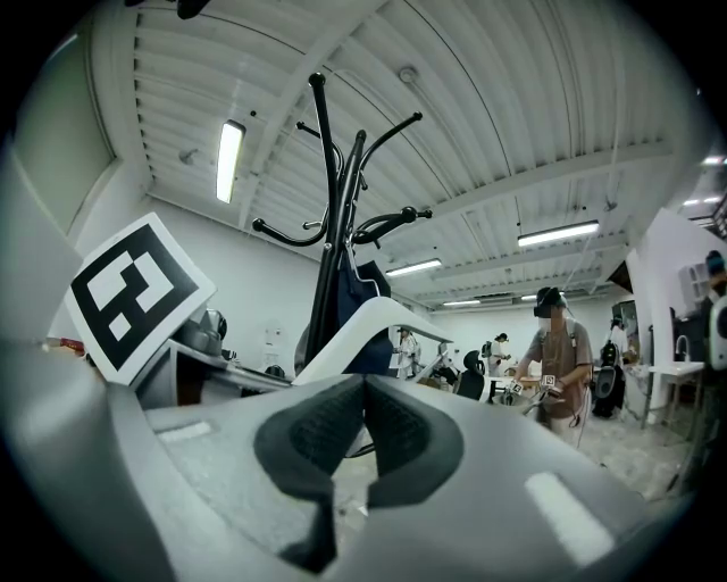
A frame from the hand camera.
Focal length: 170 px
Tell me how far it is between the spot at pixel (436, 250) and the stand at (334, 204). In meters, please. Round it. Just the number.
3.2

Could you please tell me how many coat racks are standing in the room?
There is one coat rack.

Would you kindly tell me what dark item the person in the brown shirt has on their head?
A dark headset

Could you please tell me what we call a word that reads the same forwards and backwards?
A palindrome

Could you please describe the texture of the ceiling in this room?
The ceiling has a ridged, corrugated texture.

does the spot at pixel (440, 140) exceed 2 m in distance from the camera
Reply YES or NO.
NO

